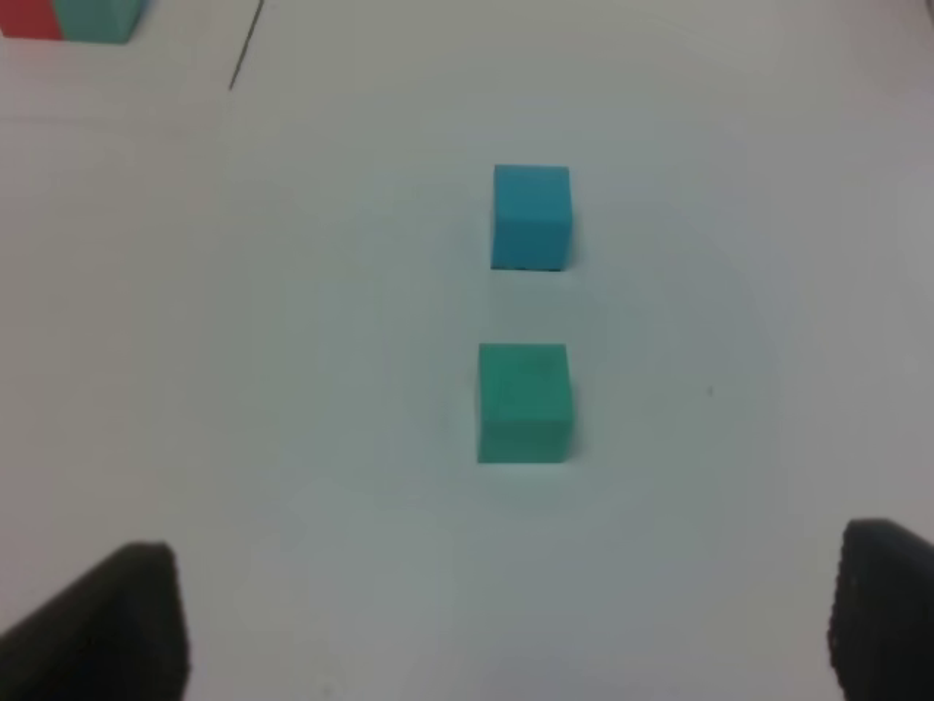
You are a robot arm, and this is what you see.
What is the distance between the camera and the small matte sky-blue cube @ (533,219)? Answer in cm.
43.4 cm
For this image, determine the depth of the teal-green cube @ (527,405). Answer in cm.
36.5 cm
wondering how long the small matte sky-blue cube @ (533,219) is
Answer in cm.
5.3 cm
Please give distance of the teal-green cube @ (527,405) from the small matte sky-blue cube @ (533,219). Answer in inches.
4.4 in
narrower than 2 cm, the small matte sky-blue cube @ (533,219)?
No
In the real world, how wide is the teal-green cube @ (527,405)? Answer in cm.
3.8 cm
